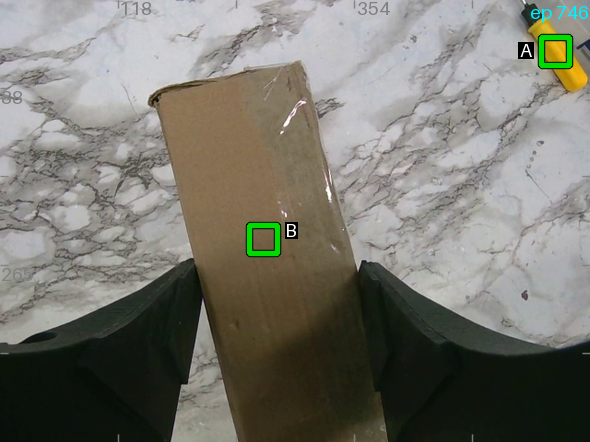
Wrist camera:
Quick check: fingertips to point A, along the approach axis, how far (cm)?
28.8 cm in the pointing direction.

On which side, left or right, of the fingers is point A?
Right.

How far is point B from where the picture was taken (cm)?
The camera is 13.8 cm from point B.

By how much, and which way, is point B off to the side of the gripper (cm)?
From here, 0.7 cm to the left.

